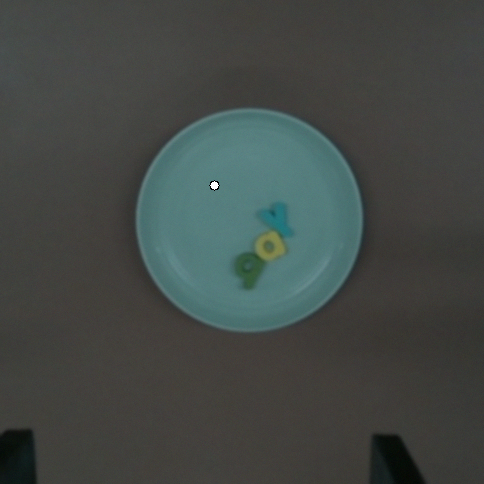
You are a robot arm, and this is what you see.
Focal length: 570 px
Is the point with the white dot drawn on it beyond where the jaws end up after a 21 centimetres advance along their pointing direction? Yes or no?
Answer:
Yes.
